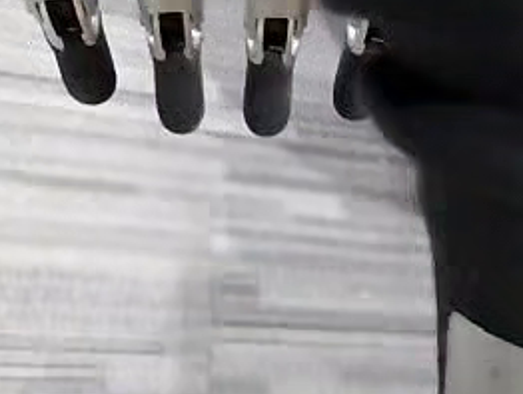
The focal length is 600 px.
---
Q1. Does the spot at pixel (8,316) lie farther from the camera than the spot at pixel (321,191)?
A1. no

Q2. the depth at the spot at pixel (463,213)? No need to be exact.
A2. Depth: 6 cm.

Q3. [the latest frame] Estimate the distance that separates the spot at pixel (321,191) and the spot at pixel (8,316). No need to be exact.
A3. I'd say 39 cm.

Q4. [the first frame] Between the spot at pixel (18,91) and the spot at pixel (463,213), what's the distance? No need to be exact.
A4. ~70 cm

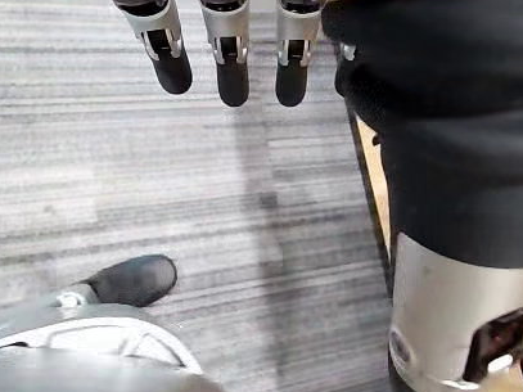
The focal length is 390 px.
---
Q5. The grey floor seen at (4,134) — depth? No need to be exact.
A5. I'd estimate 58 cm.

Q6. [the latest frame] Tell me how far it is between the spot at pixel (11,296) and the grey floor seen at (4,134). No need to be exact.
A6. Close to 23 cm.

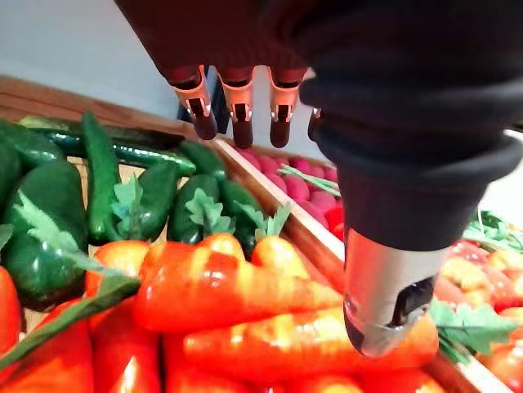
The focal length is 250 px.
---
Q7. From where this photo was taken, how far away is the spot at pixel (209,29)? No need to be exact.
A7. Roughly 7 cm.

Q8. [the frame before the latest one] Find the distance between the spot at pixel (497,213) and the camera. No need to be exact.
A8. Roughly 6 cm.

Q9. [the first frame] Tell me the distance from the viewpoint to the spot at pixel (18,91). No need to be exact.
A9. That's 69 cm.

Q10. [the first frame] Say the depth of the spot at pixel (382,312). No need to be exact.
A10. Roughly 70 cm.

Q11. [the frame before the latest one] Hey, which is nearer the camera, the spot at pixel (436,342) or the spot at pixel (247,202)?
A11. the spot at pixel (436,342)

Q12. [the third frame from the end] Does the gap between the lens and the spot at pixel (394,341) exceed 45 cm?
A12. yes

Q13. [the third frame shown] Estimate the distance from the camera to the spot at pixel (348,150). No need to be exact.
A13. Somewhere near 6 cm.

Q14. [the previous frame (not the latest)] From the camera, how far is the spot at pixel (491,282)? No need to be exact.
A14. Maybe 7 cm.

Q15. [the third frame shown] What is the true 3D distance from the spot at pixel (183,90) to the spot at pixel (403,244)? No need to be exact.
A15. I get 13 cm.

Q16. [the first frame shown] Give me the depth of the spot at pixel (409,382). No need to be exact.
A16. I'd say 67 cm.

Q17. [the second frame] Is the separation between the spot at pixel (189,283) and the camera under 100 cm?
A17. yes

